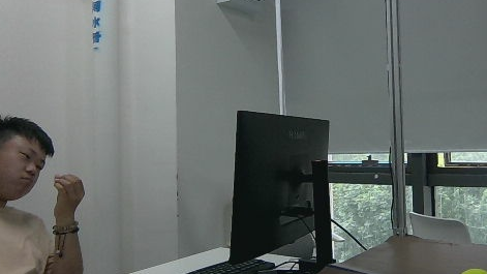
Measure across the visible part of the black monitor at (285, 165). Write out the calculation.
True size ≈ 31.1 cm
Edges: (281, 245), (288, 116)
Size in the image = sqrt((288 - 281)^2 + (245 - 116)^2) = 129 px
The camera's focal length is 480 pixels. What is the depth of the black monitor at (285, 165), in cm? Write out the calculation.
Distance = focal length * true size / size in the image = 480 * 31.1 / 129 = 115.7 cm
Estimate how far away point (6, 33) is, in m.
2.188
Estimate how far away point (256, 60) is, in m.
2.846
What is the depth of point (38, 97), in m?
2.297
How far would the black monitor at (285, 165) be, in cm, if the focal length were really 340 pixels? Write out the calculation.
Distance = focal length * true size / size in the image = 340 * 31.1 / 129 = 82.0 cm
